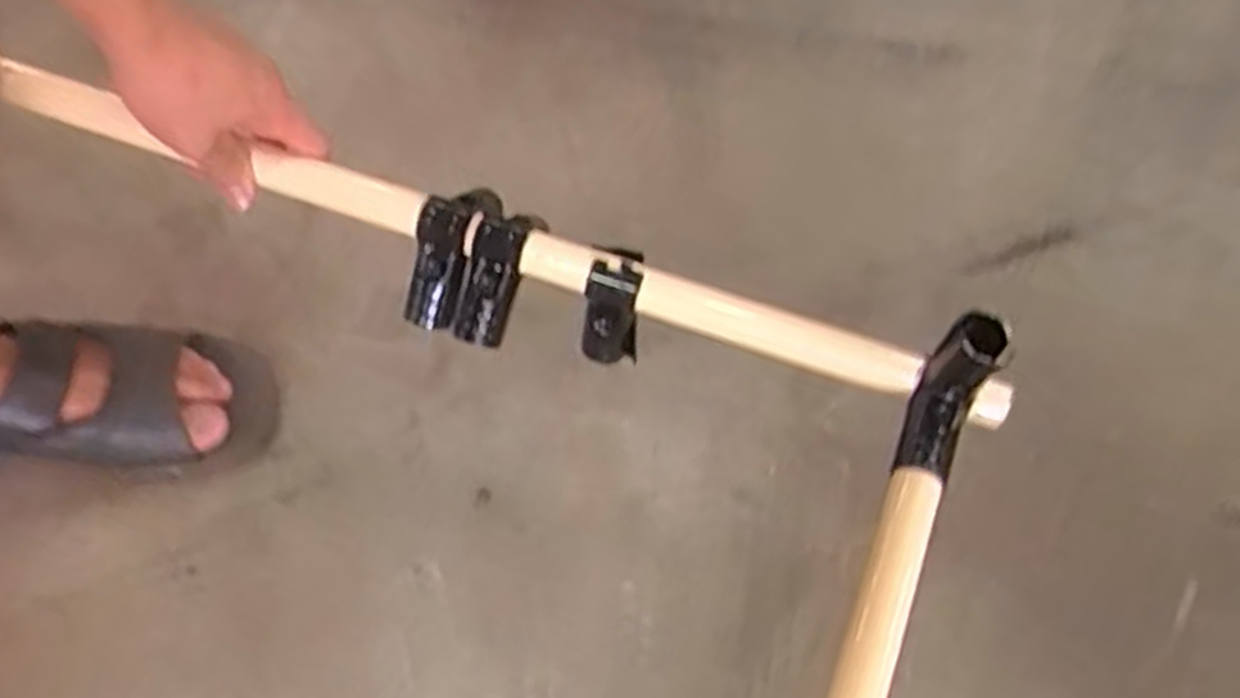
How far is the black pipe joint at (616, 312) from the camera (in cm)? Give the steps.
Endpoints: (615, 247), (608, 364)
Real size ≈ 7.5 cm
Apparent size = √((615 − 608)² + (364 − 247)²) = 117 px
Focal length ≈ 1000 px
Depth = focal length × real size / apparent size = 1000 × 7.5 / 117 = 64.1 cm
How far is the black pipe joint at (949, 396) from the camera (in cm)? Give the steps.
Endpoints: (987, 313), (914, 468)
Real size ≈ 9.8 cm
Apparent size = √((987 − 914)² + (468 − 313)²) = 171 px
Depth = focal length × real size / apparent size = 1000 × 9.8 / 171 = 57.3 cm
